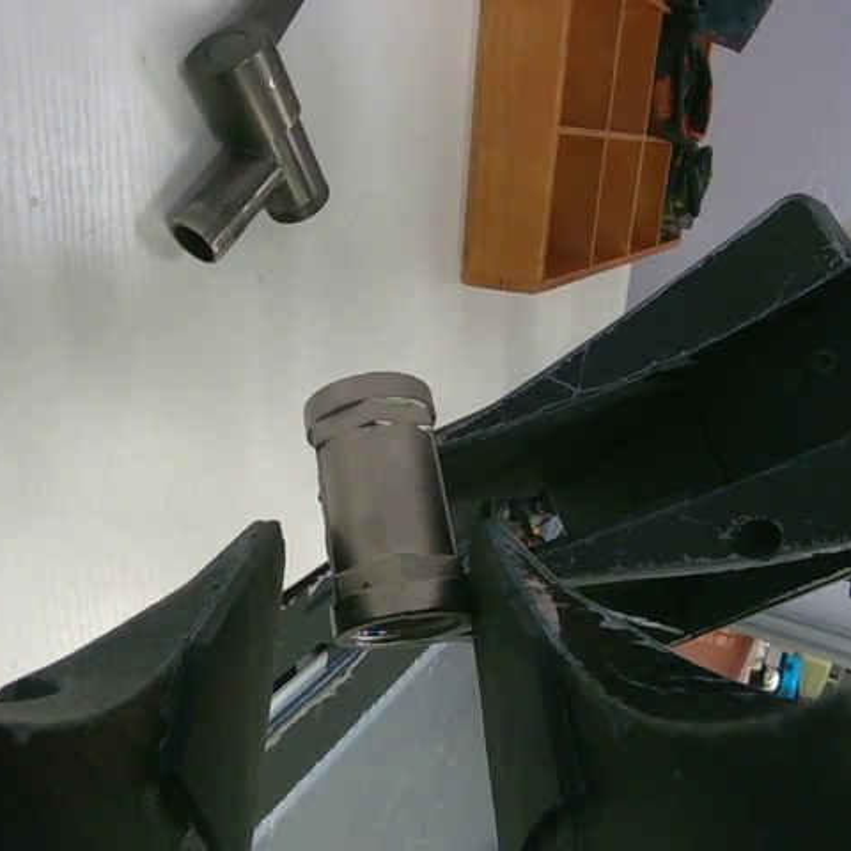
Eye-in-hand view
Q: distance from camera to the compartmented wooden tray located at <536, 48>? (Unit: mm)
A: 394
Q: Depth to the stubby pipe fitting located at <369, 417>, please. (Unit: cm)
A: 14.0
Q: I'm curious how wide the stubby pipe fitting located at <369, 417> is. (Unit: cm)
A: 2.2
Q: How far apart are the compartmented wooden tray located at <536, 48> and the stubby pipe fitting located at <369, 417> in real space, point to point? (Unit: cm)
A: 32.9
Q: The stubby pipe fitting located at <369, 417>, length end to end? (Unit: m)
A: 0.050
